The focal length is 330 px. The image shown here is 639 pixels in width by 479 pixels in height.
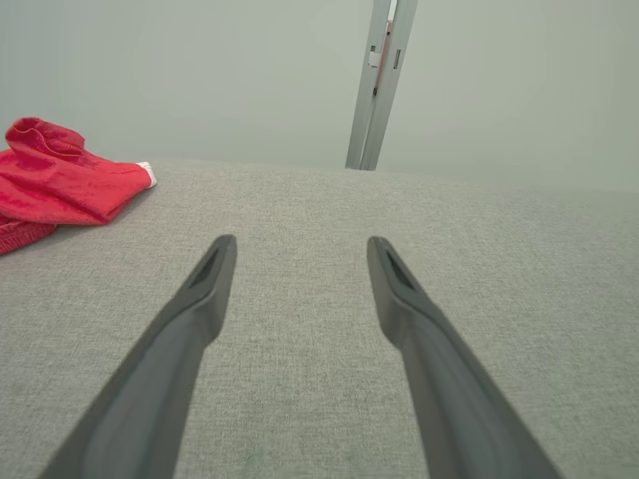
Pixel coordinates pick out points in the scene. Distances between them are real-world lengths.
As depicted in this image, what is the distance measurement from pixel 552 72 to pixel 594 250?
1.791ft

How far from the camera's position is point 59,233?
0.27m

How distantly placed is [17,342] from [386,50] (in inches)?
28.15

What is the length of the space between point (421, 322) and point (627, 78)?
0.99 m

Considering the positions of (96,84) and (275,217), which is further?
(96,84)

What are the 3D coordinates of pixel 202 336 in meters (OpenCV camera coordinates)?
(-0.028, 0.023, 0.077)

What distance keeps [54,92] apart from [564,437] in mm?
935

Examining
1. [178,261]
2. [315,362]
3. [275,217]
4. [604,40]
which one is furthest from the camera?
[604,40]

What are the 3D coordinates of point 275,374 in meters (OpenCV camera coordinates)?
(-0.027, 0.081, 0.195)

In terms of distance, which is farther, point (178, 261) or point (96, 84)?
point (96, 84)

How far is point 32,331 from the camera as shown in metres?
0.19

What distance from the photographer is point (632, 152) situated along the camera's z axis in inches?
32.55

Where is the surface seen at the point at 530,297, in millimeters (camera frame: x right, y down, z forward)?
(169, 47, 273)

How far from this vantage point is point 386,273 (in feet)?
0.30

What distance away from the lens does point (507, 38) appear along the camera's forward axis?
648mm

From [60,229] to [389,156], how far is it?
2.219 feet

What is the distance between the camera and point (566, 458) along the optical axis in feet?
0.60

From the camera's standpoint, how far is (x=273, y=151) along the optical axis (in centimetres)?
74.5

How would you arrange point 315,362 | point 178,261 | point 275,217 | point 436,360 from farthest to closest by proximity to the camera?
point 275,217, point 178,261, point 315,362, point 436,360

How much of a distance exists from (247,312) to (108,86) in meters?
0.68

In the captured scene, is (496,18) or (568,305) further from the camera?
(496,18)

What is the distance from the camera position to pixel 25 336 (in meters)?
0.19

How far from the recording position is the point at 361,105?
70.1cm
